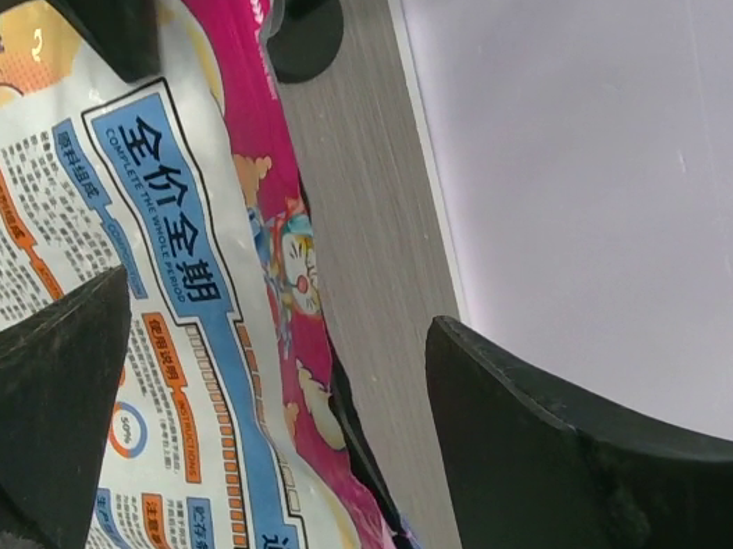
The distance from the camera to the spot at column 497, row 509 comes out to 4.1 in.
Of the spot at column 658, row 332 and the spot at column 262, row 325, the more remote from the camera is the spot at column 658, row 332.
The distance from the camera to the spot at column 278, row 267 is 7.0 in.
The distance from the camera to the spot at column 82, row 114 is 7.3 in.
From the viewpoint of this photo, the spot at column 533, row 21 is 20.0 in away.
